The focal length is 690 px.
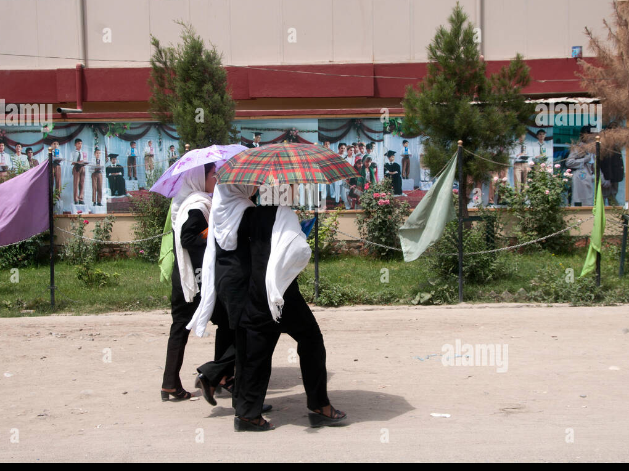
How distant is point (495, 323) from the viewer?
28.5 ft

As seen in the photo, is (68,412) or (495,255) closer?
(68,412)

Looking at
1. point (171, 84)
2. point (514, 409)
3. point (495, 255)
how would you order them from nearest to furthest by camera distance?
point (514, 409), point (495, 255), point (171, 84)

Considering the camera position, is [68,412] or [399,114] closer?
[68,412]

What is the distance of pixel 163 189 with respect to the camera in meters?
6.62

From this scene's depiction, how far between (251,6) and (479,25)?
5359mm

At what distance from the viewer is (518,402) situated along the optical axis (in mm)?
5840

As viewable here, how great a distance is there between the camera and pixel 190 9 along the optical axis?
52.9 feet

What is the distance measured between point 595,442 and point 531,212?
28.6 feet

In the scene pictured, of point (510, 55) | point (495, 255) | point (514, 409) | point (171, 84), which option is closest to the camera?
point (514, 409)

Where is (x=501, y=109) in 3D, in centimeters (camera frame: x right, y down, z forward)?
(310, -210, 1155)

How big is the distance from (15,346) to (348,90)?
10.1 meters

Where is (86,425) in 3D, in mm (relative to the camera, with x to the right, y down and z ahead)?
(-1819, 1521, 5477)

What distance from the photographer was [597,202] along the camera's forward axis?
997cm

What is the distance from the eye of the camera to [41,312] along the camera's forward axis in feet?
31.9

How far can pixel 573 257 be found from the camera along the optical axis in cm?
1279

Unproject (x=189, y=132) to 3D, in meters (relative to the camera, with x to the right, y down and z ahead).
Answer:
(-2.30, -1.89, 12.55)

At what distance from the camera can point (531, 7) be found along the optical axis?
16260 mm

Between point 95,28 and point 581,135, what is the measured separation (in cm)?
1115

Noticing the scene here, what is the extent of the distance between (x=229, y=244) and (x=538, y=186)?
9.35 m

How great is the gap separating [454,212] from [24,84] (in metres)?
11.2

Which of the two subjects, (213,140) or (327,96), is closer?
(213,140)

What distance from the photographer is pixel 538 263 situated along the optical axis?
39.4 feet
